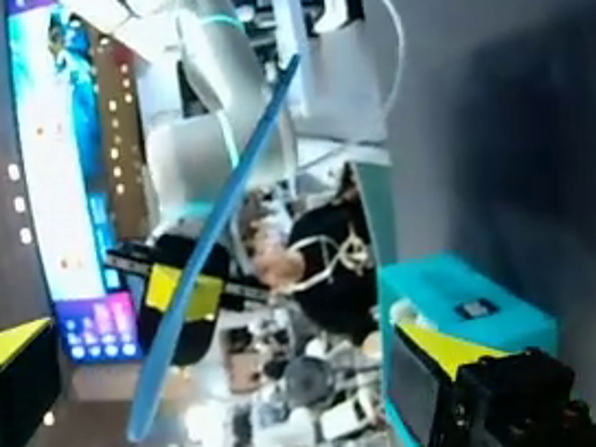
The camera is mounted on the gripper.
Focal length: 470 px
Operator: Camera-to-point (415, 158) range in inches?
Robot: Point (415, 158) sits 36.8 inches from the camera.
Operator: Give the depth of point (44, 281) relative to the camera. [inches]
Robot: From the lens, point (44, 281) is about 246.5 inches away.
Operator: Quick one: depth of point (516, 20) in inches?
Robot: From the lens, point (516, 20) is about 18.9 inches away.
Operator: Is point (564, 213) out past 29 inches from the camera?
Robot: no
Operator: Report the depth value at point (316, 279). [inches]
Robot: Along the camera's viewing axis, point (316, 279) is 72.4 inches out.
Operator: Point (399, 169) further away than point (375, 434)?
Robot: no
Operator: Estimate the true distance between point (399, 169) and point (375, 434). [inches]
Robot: The distance separating point (399, 169) and point (375, 434) is roughly 173.9 inches.
